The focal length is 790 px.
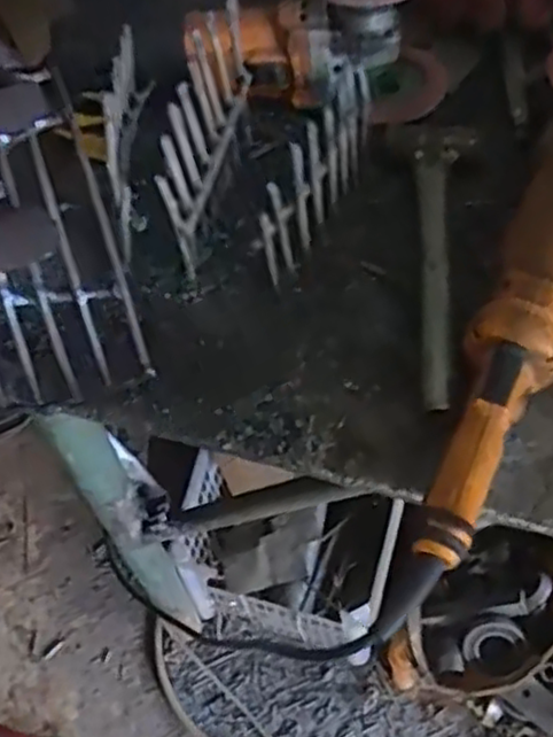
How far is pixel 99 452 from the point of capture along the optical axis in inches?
29.47

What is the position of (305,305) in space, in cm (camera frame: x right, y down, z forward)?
(2.0, -4.2, 52.7)

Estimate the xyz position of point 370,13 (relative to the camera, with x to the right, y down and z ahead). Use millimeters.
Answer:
(67, -252, 564)

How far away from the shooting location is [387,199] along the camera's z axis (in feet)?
1.94

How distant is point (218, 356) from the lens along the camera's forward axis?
51.5cm

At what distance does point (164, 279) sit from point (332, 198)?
12.9 cm

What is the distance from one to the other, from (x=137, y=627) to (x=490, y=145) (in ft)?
3.32

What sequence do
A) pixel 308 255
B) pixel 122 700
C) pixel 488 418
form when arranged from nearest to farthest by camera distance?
pixel 488 418 → pixel 308 255 → pixel 122 700

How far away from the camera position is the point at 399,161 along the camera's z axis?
0.60 metres

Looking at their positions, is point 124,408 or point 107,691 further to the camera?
point 107,691

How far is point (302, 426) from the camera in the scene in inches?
18.89

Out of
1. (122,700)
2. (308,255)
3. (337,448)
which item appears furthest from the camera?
(122,700)

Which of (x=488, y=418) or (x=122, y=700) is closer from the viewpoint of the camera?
(x=488, y=418)

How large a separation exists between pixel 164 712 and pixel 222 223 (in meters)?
0.94

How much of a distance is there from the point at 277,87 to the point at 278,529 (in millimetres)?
743

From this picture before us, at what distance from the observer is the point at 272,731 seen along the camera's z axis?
1204 millimetres

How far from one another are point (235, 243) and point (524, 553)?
2.471 ft

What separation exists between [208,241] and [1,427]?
108.7cm

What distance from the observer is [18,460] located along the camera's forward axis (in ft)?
4.91

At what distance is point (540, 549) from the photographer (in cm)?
108.9

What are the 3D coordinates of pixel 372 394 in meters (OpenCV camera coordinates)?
(0.061, 0.017, 0.500)

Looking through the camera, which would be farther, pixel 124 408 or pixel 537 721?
pixel 537 721

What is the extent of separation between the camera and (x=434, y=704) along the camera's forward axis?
119.2 centimetres
